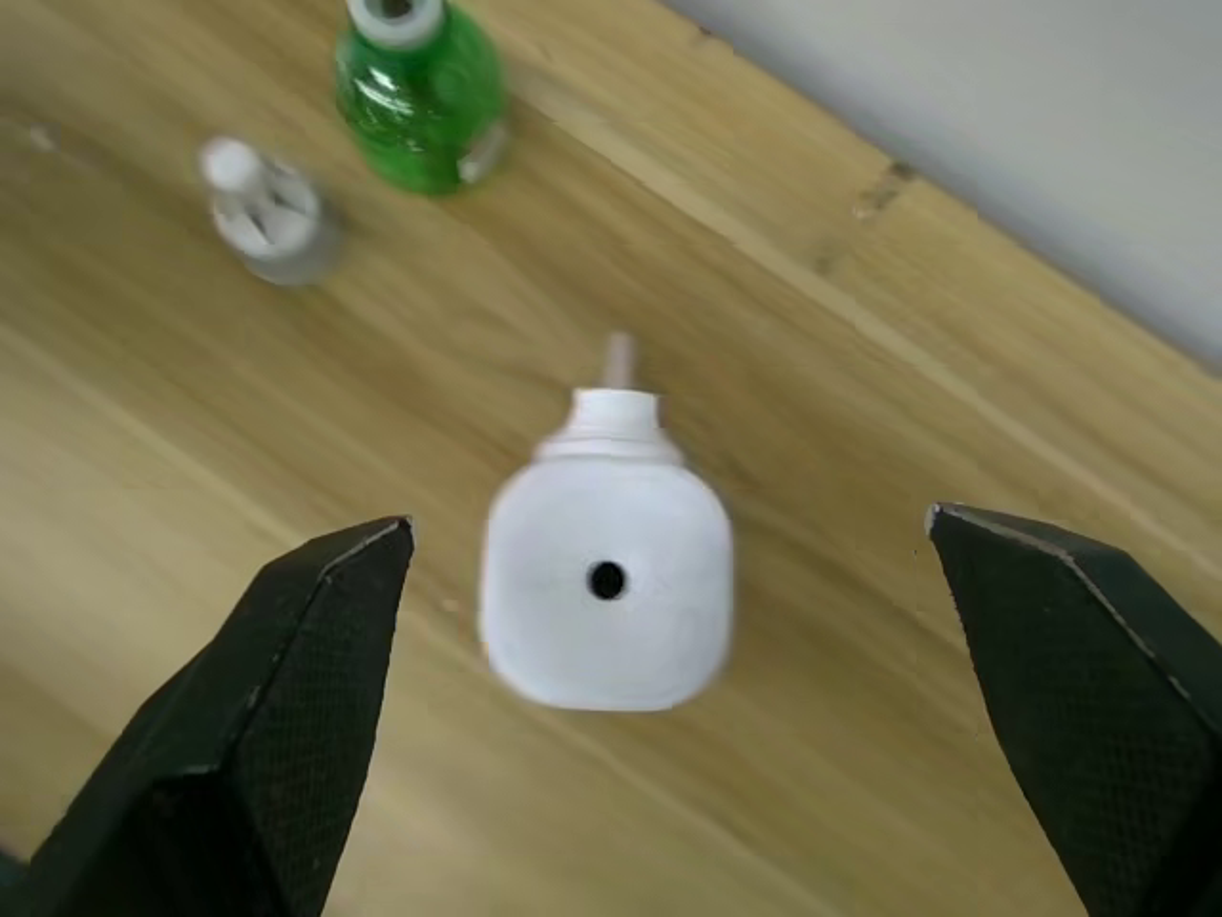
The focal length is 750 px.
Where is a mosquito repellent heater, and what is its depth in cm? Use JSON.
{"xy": [608, 543], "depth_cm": 13.8}
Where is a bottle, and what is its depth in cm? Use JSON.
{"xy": [273, 218], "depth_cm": 18.1}
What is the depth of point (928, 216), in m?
0.233
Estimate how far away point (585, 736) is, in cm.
20.0
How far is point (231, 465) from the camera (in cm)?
19.9
